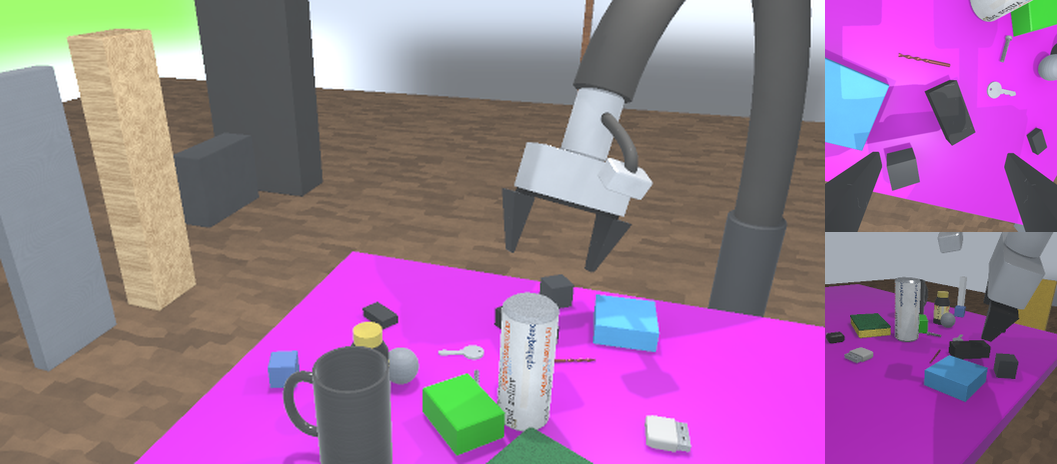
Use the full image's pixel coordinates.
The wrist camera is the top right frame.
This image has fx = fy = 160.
measured fingertip distance to the box @ [835, 101] ... 11.4 centimetres
measured fingertip distance to the bolt ... 18.2 centimetres
measured fingertip distance to the drill bit ... 12.1 centimetres
